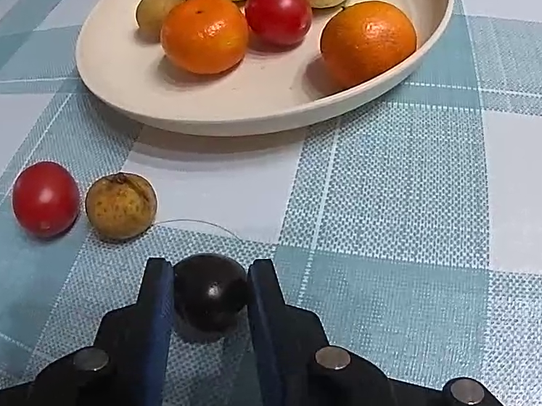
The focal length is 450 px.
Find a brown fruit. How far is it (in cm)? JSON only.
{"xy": [121, 205], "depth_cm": 16.5}
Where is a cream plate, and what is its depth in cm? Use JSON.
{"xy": [259, 117], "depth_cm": 16.5}
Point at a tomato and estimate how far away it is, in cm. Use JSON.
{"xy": [45, 197], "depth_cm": 17.8}
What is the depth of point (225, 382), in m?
0.134
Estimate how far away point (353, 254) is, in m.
0.150
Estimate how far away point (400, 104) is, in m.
0.186
